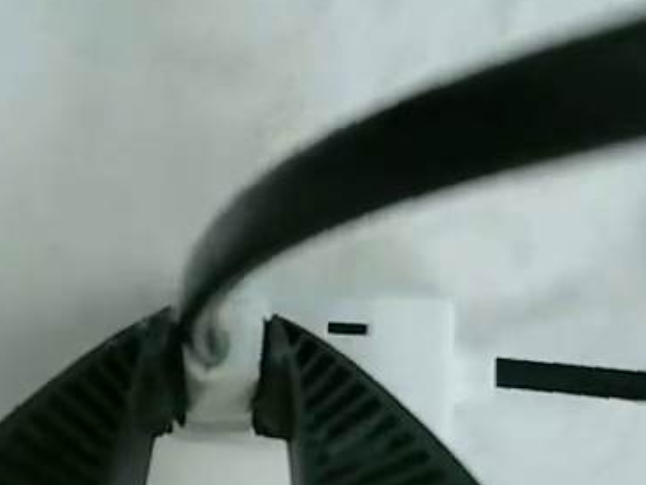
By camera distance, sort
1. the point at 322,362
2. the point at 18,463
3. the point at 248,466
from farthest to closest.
the point at 248,466
the point at 322,362
the point at 18,463

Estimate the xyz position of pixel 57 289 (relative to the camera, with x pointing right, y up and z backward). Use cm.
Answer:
(-5.1, -0.9, -14.8)

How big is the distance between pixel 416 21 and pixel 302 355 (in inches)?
2.84

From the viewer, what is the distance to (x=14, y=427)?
99mm

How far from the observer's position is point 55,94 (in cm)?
15.3

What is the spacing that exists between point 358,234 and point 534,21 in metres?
0.05

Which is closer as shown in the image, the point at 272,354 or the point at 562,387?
the point at 272,354

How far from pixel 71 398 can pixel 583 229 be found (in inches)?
3.88

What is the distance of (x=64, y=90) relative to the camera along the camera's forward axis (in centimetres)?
15.3

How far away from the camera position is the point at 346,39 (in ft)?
0.51

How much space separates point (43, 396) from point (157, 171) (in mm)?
58

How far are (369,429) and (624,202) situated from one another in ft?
0.25

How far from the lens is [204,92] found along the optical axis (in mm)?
154

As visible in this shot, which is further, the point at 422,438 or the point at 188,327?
the point at 188,327

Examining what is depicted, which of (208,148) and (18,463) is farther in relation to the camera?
(208,148)

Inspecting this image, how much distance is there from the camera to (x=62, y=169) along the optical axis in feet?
0.49

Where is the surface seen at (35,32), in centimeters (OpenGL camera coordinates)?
(-5.7, 4.2, -15.4)

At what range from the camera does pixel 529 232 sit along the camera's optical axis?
0.15 metres

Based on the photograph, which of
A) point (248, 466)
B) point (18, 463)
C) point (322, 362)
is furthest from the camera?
point (248, 466)

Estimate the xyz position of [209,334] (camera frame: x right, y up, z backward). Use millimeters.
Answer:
(-19, -16, -132)

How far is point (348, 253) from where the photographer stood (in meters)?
0.15

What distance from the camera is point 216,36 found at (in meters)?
0.16

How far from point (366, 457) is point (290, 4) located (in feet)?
0.31
